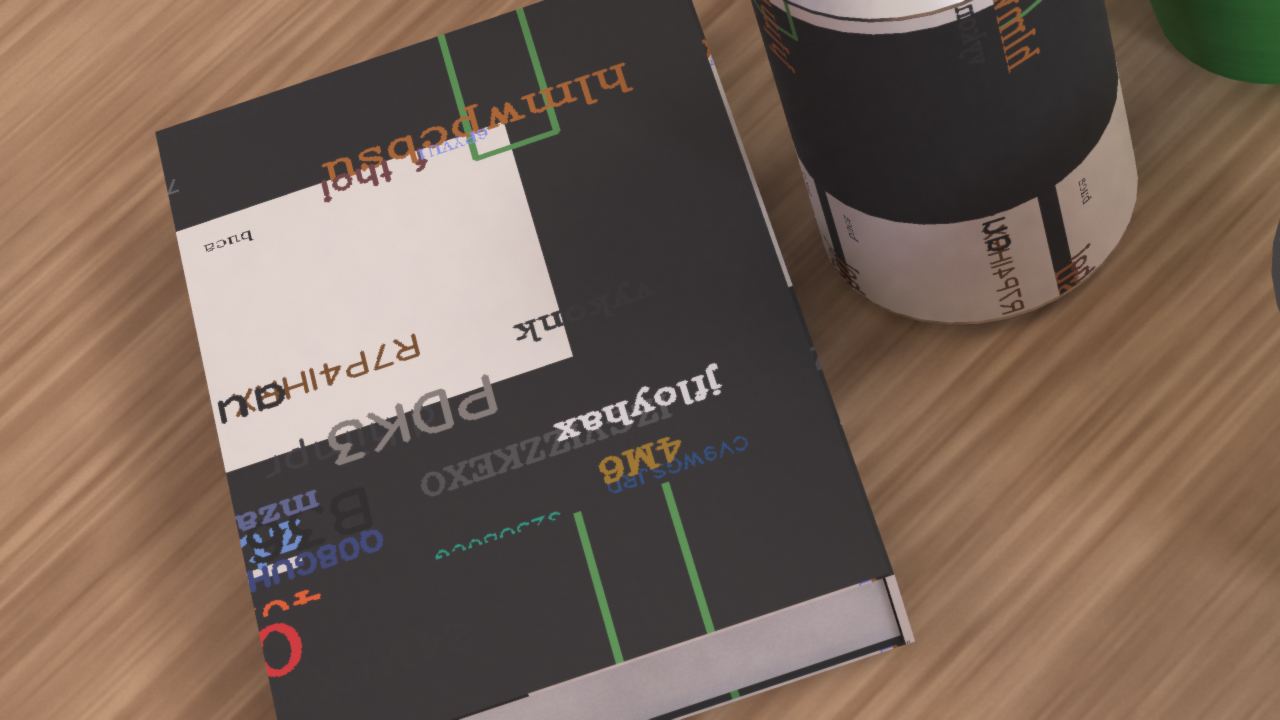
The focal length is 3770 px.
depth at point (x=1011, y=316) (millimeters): 846
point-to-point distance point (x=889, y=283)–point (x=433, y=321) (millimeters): 104
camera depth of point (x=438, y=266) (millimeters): 865
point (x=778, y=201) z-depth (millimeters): 889
